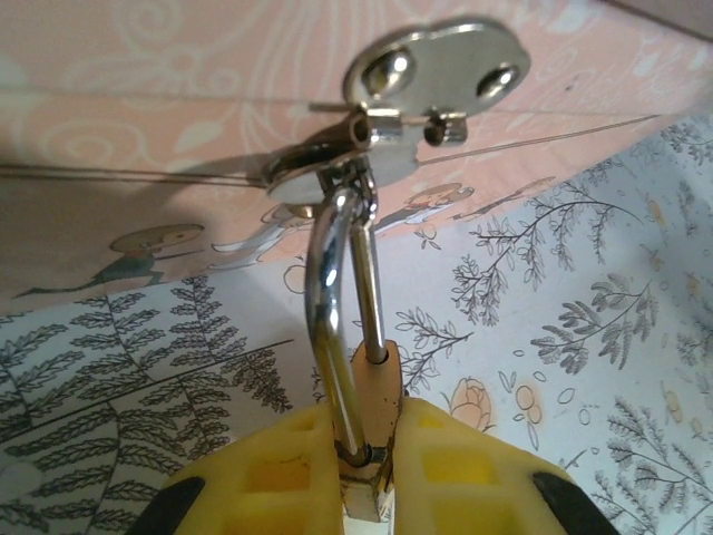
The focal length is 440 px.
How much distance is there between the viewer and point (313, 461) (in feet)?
0.226

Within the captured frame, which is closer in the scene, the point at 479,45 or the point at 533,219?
the point at 479,45

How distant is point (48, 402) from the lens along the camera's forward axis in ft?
0.257

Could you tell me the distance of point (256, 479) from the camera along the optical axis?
0.072 metres

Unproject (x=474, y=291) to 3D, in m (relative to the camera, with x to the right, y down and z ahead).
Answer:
(0.039, 0.008, 0.148)

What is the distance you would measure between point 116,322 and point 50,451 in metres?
0.025

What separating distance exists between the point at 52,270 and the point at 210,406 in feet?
0.136

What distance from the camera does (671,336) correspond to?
0.214 metres

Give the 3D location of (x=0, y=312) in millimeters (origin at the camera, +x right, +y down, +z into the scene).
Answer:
(-65, 8, 77)

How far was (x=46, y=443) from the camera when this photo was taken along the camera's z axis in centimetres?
7.6

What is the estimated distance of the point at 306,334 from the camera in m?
0.110

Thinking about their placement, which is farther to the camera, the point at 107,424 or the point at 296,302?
the point at 296,302

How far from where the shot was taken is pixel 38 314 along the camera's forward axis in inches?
3.22

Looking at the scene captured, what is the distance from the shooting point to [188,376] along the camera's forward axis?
92mm

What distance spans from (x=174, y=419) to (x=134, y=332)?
0.065ft

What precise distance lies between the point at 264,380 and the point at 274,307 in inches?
0.71

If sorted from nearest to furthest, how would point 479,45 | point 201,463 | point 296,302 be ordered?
1. point 479,45
2. point 201,463
3. point 296,302
